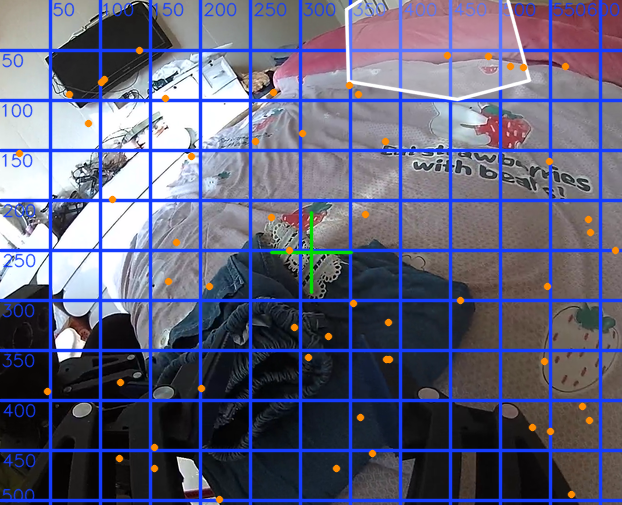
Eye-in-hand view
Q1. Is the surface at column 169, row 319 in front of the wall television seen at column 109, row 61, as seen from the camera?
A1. yes

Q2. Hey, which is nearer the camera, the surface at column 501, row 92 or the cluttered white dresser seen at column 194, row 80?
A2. the surface at column 501, row 92

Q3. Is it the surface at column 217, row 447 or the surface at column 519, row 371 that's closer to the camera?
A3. the surface at column 519, row 371

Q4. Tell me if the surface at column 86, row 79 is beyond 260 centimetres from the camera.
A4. no

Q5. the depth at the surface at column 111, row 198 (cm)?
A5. about 124.0 centimetres

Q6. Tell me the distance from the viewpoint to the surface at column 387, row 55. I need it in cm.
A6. about 59.1 centimetres

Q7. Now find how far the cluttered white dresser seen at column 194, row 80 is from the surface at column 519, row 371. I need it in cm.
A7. about 193.1 centimetres

